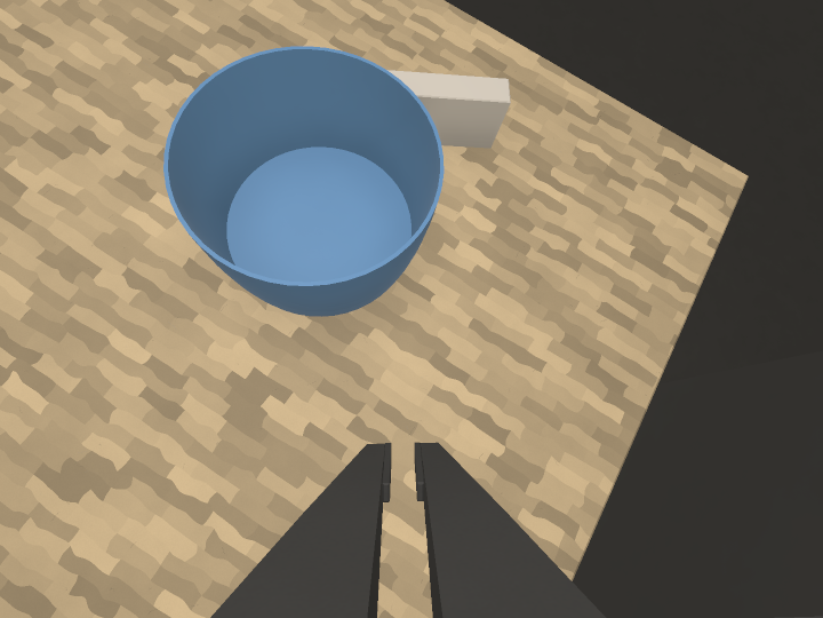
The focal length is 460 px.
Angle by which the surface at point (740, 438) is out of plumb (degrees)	0 degrees
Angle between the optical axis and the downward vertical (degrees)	17 degrees
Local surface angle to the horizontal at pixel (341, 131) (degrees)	82 degrees
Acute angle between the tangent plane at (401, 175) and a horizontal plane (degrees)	81 degrees
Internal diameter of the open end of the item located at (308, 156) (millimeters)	148 mm
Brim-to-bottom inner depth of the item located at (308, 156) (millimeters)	85 mm
